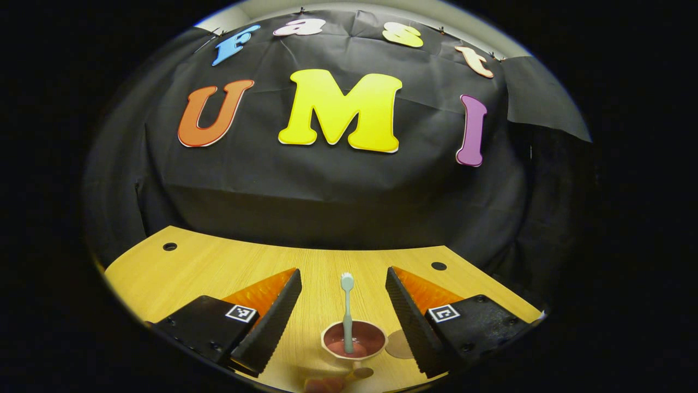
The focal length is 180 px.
Looking at this photo, what's the depth of point (412, 233)? (in cm) 53 centimetres
Looking at this photo, what's the depth of point (384, 88)? (in cm) 39 centimetres
Looking at this photo, what's the depth of point (409, 162)? (in cm) 46 centimetres
